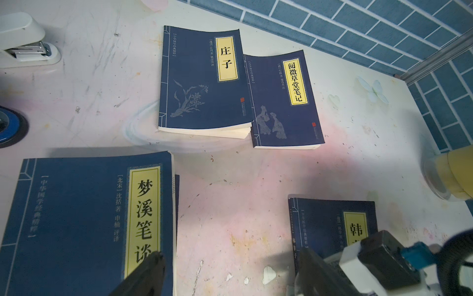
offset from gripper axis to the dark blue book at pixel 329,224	right 15 cm / down 11 cm
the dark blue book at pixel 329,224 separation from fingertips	23 cm
